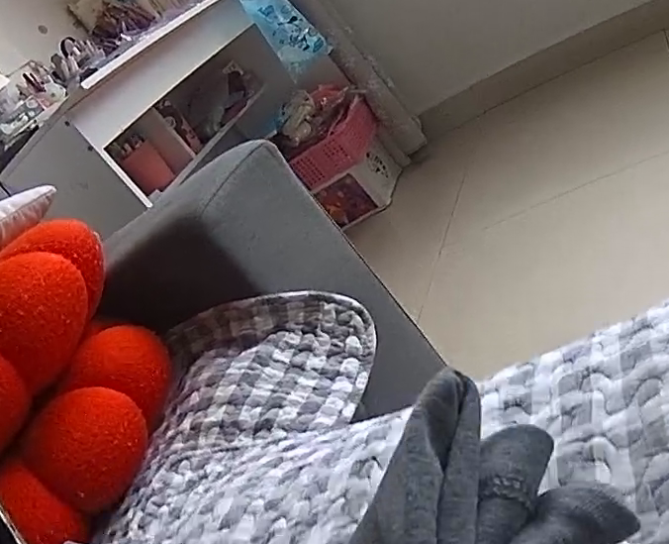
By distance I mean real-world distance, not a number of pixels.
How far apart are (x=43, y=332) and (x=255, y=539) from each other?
12.47 inches

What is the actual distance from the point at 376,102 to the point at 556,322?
114.8 cm

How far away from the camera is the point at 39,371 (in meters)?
0.633

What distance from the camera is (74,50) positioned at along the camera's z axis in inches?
69.27

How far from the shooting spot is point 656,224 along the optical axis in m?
1.152

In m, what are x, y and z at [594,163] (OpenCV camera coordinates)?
(0.528, -0.240, 1.461)

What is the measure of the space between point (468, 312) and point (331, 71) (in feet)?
3.300

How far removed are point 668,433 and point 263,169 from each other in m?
0.597

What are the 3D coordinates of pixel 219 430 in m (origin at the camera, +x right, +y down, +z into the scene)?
(-0.101, 0.133, 0.619)

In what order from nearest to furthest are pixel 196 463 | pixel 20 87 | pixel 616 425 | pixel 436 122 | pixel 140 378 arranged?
pixel 616 425, pixel 196 463, pixel 140 378, pixel 20 87, pixel 436 122

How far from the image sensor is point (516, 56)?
2.023 m

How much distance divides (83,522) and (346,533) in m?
0.349

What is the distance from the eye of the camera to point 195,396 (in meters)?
0.675

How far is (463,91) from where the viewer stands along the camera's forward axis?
6.962ft

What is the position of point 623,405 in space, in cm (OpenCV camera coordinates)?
(13.1, 5.8, 31.1)

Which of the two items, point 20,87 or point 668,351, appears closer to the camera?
point 668,351

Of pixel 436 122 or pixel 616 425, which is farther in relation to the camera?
pixel 436 122

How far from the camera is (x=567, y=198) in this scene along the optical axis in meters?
1.413

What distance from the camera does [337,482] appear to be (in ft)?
1.369

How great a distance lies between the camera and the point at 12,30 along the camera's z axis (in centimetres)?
174.9

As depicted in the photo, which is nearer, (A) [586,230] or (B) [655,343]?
(B) [655,343]

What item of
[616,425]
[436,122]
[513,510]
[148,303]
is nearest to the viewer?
[513,510]

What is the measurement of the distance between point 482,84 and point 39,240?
5.378 feet
